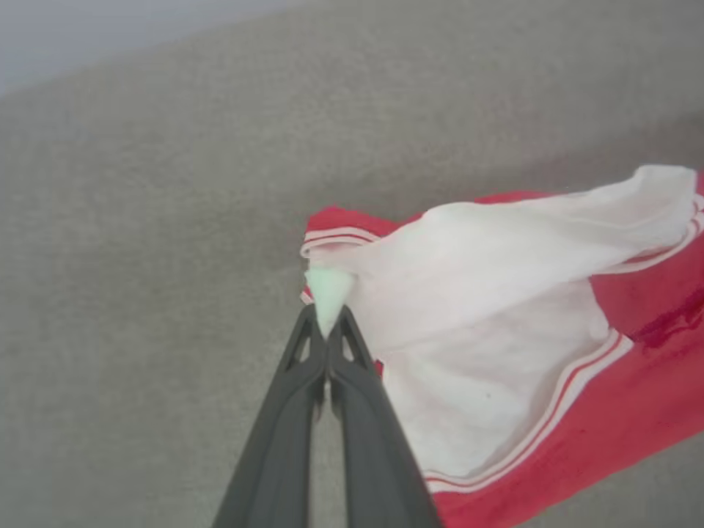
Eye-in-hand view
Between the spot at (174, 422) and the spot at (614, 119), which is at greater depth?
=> the spot at (614, 119)
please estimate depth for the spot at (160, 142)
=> 25.3 cm
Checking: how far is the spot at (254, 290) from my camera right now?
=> 23.2 cm
